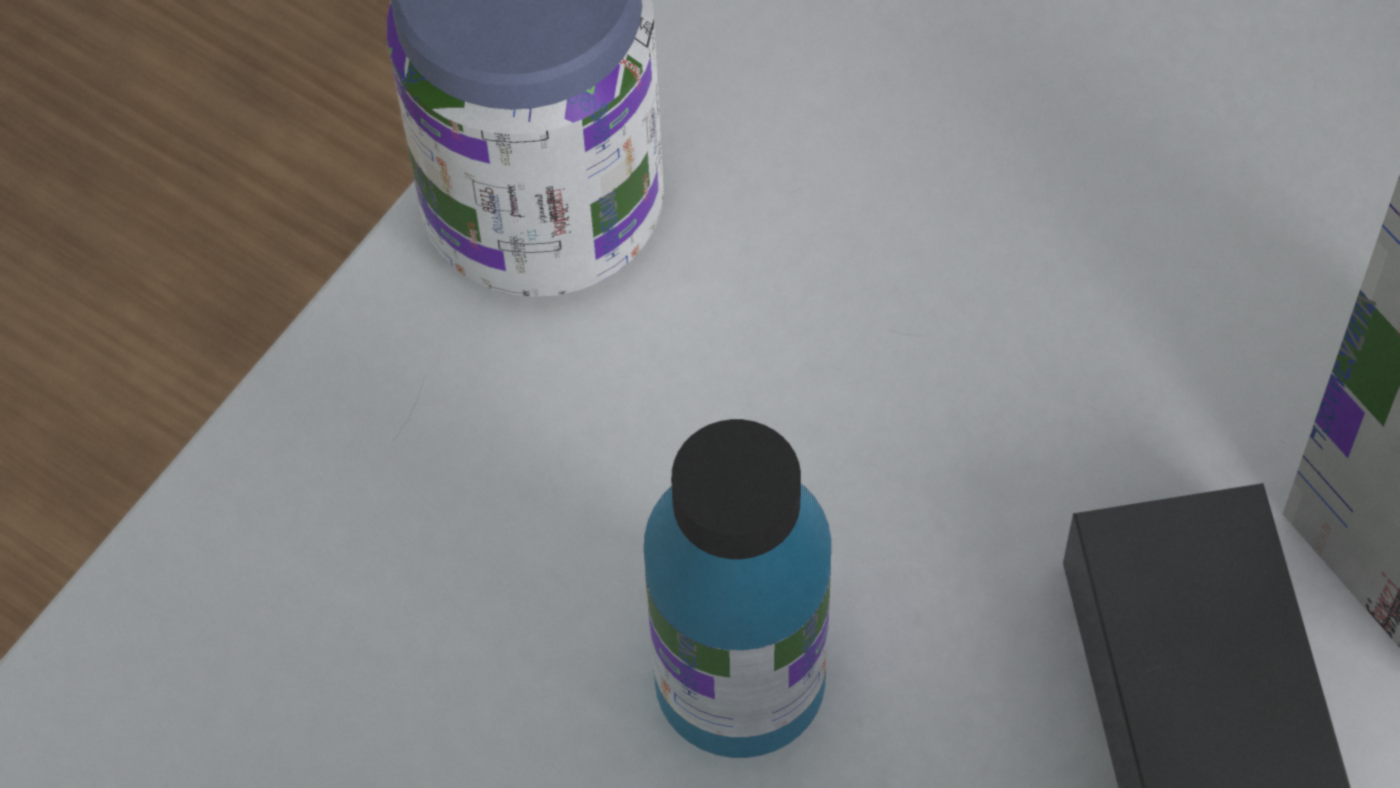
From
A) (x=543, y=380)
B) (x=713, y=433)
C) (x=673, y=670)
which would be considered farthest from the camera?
(x=543, y=380)

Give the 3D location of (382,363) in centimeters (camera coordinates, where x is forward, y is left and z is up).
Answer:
(84.4, 8.9, 0.9)

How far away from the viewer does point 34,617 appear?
1562 millimetres

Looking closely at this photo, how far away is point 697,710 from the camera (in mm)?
764

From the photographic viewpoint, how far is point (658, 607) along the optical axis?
0.73 metres

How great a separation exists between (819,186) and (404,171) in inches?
33.28

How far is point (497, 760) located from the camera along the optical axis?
78.7cm

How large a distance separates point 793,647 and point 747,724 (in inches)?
1.61

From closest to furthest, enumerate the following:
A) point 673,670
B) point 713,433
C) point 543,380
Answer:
point 713,433 < point 673,670 < point 543,380

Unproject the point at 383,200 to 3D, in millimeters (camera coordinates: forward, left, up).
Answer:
(1678, 177, 108)

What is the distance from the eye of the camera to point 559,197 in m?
0.80

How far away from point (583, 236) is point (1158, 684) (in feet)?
0.65

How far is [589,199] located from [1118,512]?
0.16 metres

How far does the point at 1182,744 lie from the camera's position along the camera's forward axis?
2.464ft

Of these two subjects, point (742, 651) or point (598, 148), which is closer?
point (742, 651)

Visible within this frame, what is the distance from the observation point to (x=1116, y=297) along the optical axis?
0.85 meters

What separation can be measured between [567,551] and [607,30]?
0.476 ft

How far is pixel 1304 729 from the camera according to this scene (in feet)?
2.47

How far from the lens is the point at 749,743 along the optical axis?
30.59 inches

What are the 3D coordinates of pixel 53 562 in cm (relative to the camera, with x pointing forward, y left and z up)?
(157.6, 33.9, -8.8)

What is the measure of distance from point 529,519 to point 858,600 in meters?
0.09

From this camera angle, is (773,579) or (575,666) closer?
(773,579)
